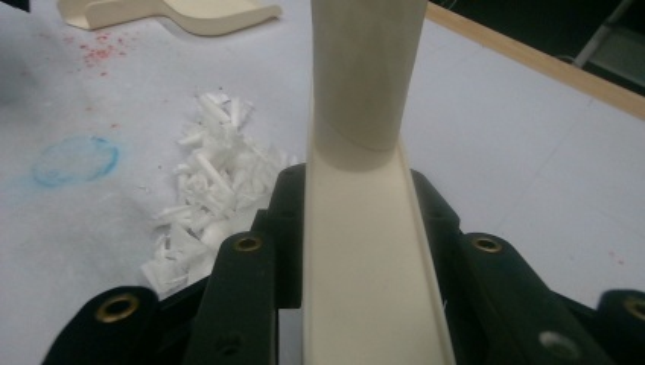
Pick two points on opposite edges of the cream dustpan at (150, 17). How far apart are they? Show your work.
Real span ≈ 19.5 cm
Edges: (63, 17), (271, 17)
Span in the image = 271 - 63 = 208 px
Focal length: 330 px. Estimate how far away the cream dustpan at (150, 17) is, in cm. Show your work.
Depth = focal length * real span / span in the image = 330 * 19.5 / 208 = 30.9 cm
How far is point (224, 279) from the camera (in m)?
0.06
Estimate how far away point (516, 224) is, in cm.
21.6
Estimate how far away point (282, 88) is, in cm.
28.2
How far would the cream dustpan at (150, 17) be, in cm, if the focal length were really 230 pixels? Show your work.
Depth = focal length * real span / span in the image = 230 * 19.5 / 208 = 21.6 cm
